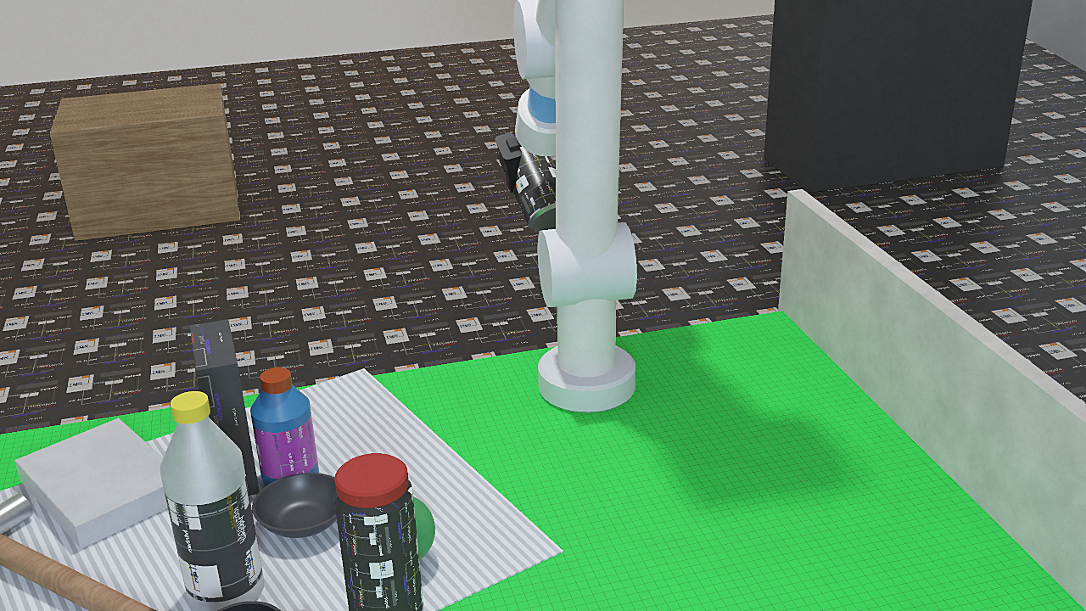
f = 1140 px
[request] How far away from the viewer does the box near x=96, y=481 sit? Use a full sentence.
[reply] The box near x=96, y=481 has a depth from the camera of 1140 mm.
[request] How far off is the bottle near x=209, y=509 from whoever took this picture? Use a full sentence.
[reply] The camera is separated from the bottle near x=209, y=509 by 954 mm.
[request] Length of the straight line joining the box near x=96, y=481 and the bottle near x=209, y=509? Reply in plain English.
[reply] Straight-line distance, the box near x=96, y=481 to the bottle near x=209, y=509: 251 mm.
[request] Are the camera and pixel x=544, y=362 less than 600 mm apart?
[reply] No.
